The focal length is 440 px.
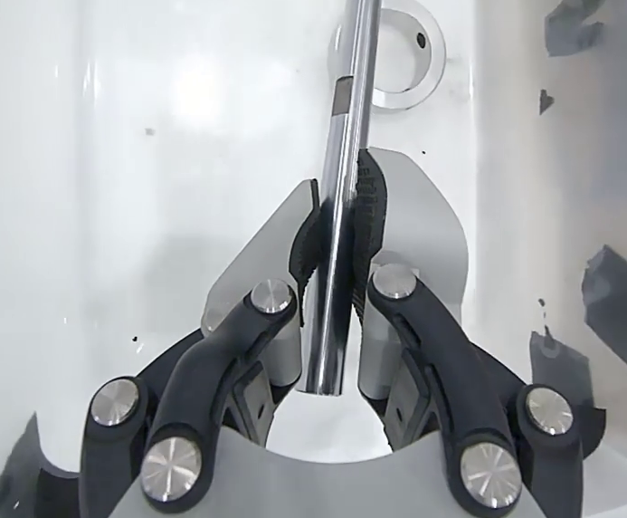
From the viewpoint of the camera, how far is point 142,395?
0.080 m

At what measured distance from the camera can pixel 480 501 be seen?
5.9 cm

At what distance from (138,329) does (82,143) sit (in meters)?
0.077

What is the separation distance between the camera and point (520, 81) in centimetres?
16.7

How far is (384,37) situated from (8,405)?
8.41 inches

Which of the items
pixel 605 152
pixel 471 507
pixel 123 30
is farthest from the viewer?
pixel 123 30

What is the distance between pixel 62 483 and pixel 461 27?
0.223 meters

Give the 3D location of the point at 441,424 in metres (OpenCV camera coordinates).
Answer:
(0.020, 0.026, 0.071)

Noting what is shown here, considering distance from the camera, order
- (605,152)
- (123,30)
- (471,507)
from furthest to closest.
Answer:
1. (123,30)
2. (605,152)
3. (471,507)

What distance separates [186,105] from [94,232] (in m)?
0.062

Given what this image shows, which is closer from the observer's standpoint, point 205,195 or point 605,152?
point 605,152

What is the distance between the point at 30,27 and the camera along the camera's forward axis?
16.3 centimetres

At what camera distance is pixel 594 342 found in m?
0.151

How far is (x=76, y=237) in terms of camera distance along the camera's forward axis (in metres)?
0.180

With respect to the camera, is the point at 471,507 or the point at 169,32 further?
the point at 169,32

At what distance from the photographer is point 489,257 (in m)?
0.202

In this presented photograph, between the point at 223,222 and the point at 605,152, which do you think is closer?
the point at 605,152

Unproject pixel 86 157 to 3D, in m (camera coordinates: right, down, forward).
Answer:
(-0.091, -0.040, 0.175)

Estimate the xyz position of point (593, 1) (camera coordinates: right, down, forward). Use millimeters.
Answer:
(95, -86, 125)

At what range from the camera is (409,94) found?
185 millimetres

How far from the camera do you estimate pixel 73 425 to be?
0.193 meters

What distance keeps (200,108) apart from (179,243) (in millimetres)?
56

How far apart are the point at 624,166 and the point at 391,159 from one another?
80mm
